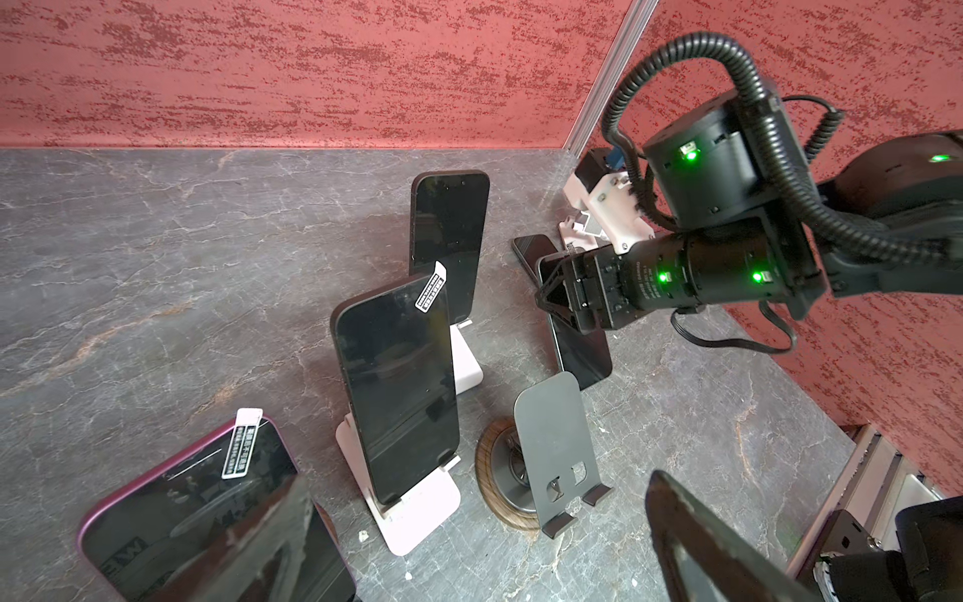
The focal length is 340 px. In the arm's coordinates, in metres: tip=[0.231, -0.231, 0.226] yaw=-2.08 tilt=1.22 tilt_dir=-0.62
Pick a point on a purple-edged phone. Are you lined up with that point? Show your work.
Purple-edged phone: at (192, 534)
Where the gripper would land if lowered straight down: (390, 578)
Gap right in the image ~ -0.099 m
Gap up in the image ~ 0.004 m
Image right, in the arm's axes = (cos(yaw), sin(yaw)) = (cos(-2.08), sin(-2.08)) = (-0.487, -0.873)
Image up, in the arm's axes = (-sin(yaw), cos(yaw)) = (0.873, -0.487)
Move = gap right * image right + gap up * image up = -0.099 * (-0.487, -0.873) + 0.004 * (0.873, -0.487) = (0.052, 0.084) m
New position = tip + move = (0.231, -0.231) + (0.052, 0.084) = (0.283, -0.147) m
Distance to move = sqrt(0.052**2 + 0.084**2) = 0.099 m
Lined up (within 0.02 m)? 0.099 >= 0.02, so no
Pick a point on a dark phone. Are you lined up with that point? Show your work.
Dark phone: at (449, 195)
Where the gripper would land if lowered straight down: (390, 578)
Gap right in the image ~ -0.006 m, after correcting for the viewing angle (in raw pixels, the point is right of the landing spot)
Gap up in the image ~ 0.214 m
Image right, in the arm's axes = (cos(yaw), sin(yaw)) = (cos(-2.08), sin(-2.08)) = (-0.487, -0.873)
Image up, in the arm's axes = (-sin(yaw), cos(yaw)) = (0.873, -0.487)
Move = gap right * image right + gap up * image up = -0.006 * (-0.487, -0.873) + 0.214 * (0.873, -0.487) = (0.190, -0.099) m
New position = tip + move = (0.231, -0.231) + (0.190, -0.099) = (0.421, -0.330) m
Distance to move = sqrt(0.190**2 + (-0.099)**2) = 0.214 m
Lined up (within 0.02 m)? 0.214 >= 0.02, so no
